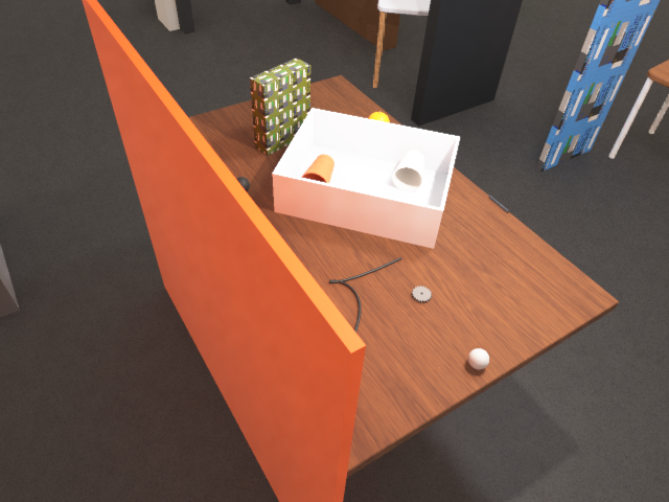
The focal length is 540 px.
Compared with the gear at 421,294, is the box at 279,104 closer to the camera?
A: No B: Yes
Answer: A
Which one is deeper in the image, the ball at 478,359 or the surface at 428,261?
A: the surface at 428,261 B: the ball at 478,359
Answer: A
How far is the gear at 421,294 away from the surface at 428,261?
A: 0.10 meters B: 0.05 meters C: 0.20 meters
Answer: A
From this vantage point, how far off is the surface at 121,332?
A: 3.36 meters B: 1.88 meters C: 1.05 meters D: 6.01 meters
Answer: B
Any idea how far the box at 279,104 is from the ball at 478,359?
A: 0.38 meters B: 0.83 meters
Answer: B
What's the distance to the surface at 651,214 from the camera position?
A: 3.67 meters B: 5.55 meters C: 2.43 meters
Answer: C
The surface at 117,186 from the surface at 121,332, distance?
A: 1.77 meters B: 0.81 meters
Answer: B
